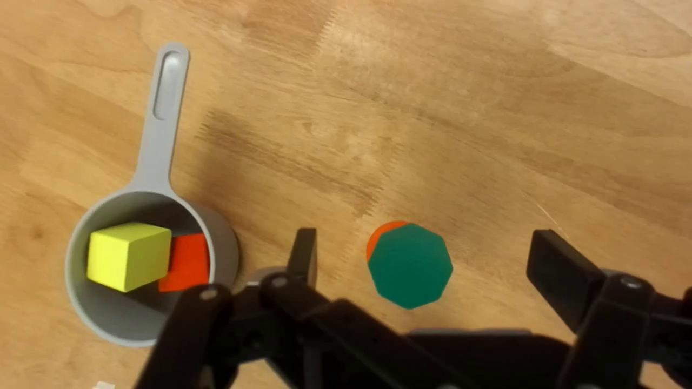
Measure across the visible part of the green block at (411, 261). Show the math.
True span ≈ 3.7 cm
Endpoints: (371, 275), (448, 250)
Apparent span = √((448 − 371)² + (275 − 250)²) = 81 px
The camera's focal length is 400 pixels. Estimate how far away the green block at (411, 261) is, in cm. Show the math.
Depth = focal length × true span / apparent span = 400 × 3.7 / 81 = 18.3 cm
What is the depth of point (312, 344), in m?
0.093
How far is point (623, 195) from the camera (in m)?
0.254
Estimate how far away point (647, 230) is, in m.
0.251
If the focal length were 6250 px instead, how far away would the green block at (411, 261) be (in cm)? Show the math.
Depth = focal length × true span / apparent span = 6250 × 3.7 / 81 = 285.5 cm
